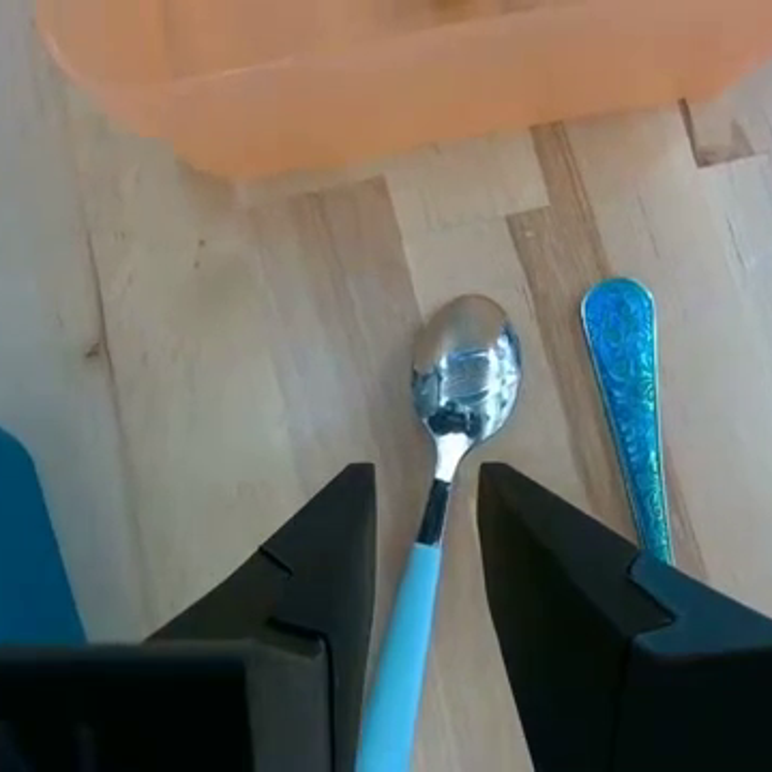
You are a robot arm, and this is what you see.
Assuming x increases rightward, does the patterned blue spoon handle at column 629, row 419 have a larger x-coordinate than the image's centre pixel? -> Yes.
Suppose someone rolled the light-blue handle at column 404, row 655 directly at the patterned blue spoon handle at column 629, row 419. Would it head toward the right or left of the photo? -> Right.
